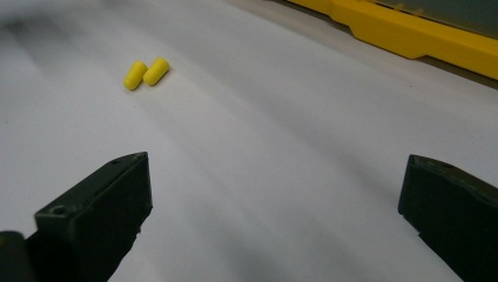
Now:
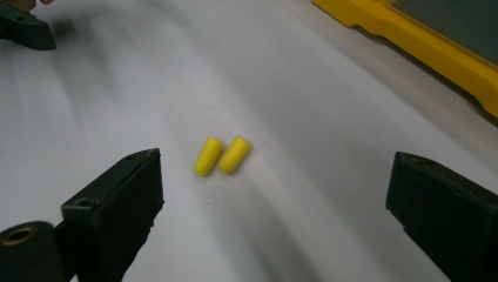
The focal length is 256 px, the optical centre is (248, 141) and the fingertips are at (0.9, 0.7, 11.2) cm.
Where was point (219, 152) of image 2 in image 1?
[143, 70]
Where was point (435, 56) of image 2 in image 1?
out of view
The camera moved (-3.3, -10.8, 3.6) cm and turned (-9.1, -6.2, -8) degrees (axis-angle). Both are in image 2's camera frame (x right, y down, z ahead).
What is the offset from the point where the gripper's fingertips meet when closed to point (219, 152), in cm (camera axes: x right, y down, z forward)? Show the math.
Match in image 1: (143, 70)
Lens distortion: small
Without the rotation = (143, 70) rotated by (9.1, 6.2, 8) degrees = (182, 15)
Parallax in y = 15 − 152 = -137 px
Pixels from centre = 15 − 141 = -126 px
Depth = (focal length × move down − pixels from centre × move ahead) / parallax = (256 × (-10.8) − (-126) × 3.6) / (-137) = (-2764.8 − (-453.6)) / (-137) = -2311.2 / (-137) = 16.9 cm
Right of the camera = (x − centre x) × depth / focal length = (219 − 248) × 16.9 / 256 = -1.9 cm
Down from the camera = (y − centre y) × depth / focal length = (152 − 141) × 16.9 / 256 = 0.7 cm
From the fingertips = (right, down, depth) − fingertips = (-1.9, 0.7, 16.9) − (0.9, 0.7, 11.2) = (-2.8, 0.0, 5.7) cm
Between the fingers? no
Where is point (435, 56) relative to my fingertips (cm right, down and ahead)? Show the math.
Match in image 1: out of view, so can't triangulate
Estimated depth ≈ 17.1 cm
Right of the camera = (x − centre x) × depth / focal length = (435 − 248) × 17.1 / 256 = 12.5 cm
Down from the camera = (y − centre y) × depth / focal length = (56 − 141) × 17.1 / 256 = -5.7 cm
From the fingertips = (right, down, depth) − fingertips = (12.5, -5.7, 17.1) − (0.9, 0.7, 11.2) = (11.6, -6.4, 5.9) cm
Between the fingers? no
